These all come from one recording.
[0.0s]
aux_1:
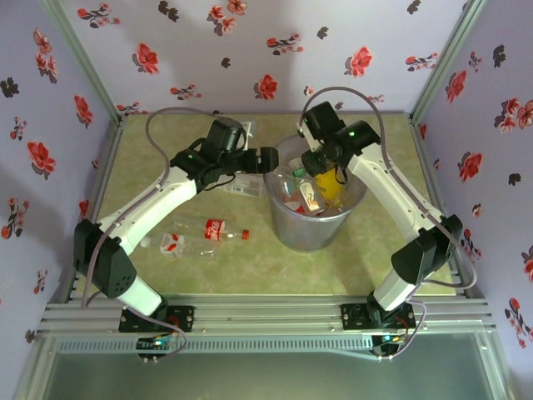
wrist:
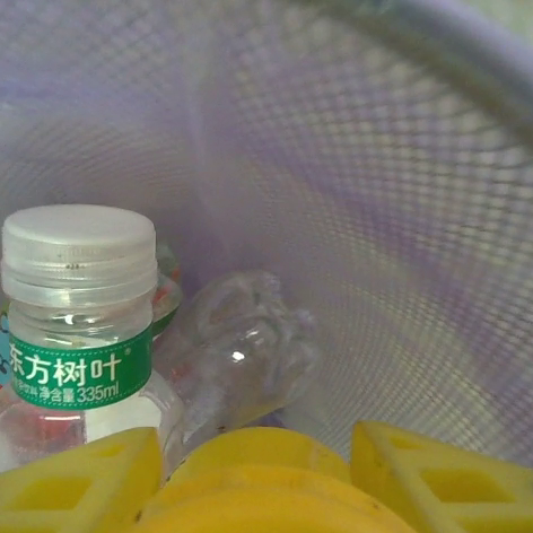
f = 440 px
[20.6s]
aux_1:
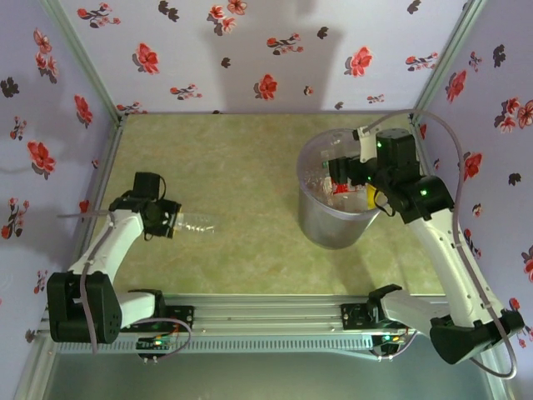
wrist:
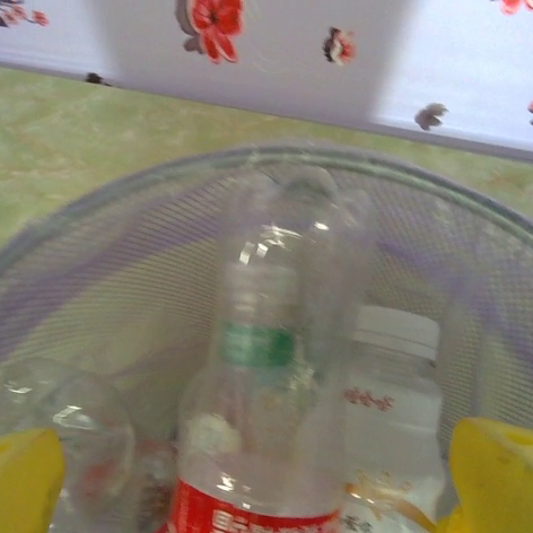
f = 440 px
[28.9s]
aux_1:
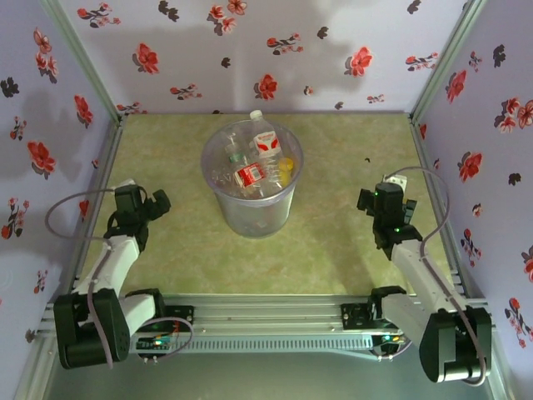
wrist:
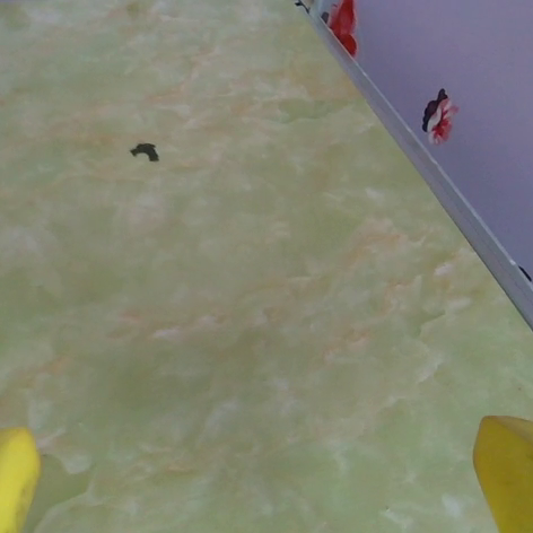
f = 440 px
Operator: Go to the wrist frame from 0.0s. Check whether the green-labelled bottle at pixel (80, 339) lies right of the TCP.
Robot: No.
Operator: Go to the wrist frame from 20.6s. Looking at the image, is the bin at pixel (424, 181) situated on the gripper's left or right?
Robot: Right.
